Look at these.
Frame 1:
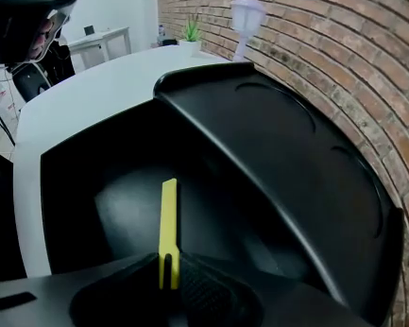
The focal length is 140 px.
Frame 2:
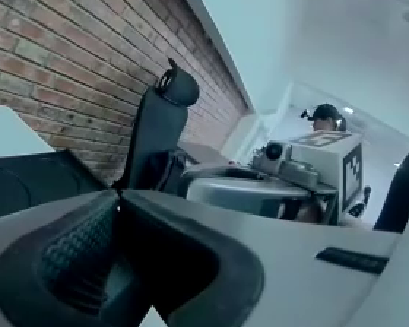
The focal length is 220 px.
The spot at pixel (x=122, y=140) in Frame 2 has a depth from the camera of 43.2 inches.
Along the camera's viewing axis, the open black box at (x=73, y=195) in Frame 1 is 4.0 inches out.
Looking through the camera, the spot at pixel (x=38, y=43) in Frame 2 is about 16.8 inches away.
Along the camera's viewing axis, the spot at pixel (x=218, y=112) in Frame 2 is 85.3 inches out.
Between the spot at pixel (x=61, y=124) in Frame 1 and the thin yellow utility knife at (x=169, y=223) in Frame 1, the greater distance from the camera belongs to the spot at pixel (x=61, y=124) in Frame 1.
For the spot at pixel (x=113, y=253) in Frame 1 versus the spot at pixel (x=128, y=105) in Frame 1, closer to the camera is the spot at pixel (x=113, y=253) in Frame 1.
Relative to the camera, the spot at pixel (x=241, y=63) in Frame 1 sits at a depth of 6.0 inches.
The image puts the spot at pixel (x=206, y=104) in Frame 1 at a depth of 4.0 inches.
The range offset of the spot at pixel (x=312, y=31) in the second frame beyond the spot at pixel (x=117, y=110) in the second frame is 77.8 inches.
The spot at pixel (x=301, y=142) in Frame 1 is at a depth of 3.7 inches.
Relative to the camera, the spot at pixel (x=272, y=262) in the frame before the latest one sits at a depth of 4.0 inches.
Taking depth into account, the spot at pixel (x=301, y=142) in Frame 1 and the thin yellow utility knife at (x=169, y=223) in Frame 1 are 4.6 inches apart.
